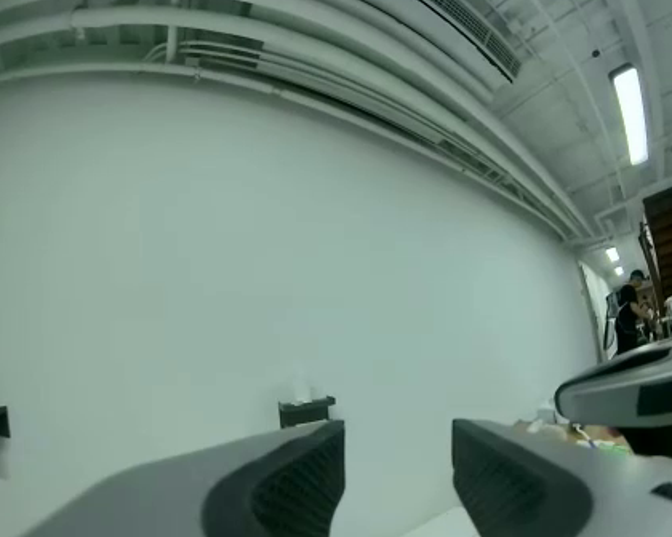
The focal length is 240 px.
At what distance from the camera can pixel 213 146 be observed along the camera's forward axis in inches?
37.35

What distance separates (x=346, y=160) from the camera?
1216 millimetres

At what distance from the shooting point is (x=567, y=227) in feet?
7.265

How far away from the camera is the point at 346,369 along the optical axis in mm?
820

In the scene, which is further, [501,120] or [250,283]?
[501,120]

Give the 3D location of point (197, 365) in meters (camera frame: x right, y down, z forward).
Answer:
(-0.418, 0.266, 0.659)

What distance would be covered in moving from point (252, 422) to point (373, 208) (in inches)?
40.01

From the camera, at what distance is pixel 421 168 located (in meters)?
1.488

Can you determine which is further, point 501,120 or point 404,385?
point 501,120

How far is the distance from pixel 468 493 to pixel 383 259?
3.391ft

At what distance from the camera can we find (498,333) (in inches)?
49.65

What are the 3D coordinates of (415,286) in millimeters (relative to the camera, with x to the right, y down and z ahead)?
(373, 83, 1100)

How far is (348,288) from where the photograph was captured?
37.57 inches

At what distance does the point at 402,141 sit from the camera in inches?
52.50

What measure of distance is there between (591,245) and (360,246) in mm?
4552

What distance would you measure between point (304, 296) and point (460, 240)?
1.072 meters

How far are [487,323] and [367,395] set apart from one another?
926 mm

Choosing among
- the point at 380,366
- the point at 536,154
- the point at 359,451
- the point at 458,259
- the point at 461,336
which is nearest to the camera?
the point at 359,451

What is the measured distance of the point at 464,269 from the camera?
1.320 metres

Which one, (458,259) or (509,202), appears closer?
(458,259)

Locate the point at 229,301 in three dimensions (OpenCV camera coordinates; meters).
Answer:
(-0.340, 0.097, 0.767)

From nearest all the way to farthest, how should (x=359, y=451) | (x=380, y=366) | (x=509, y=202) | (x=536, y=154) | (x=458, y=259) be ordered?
(x=359, y=451)
(x=380, y=366)
(x=458, y=259)
(x=536, y=154)
(x=509, y=202)

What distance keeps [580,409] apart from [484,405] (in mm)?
1287
